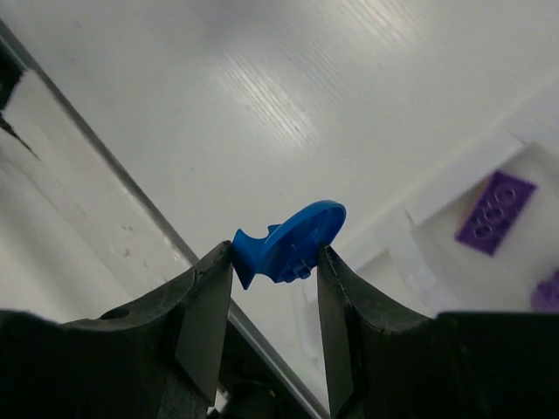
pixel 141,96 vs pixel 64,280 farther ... pixel 64,280
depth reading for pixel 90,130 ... 0.427 meters
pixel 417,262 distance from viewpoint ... 0.243 meters
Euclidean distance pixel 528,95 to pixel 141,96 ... 0.369 meters
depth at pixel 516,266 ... 0.283 meters
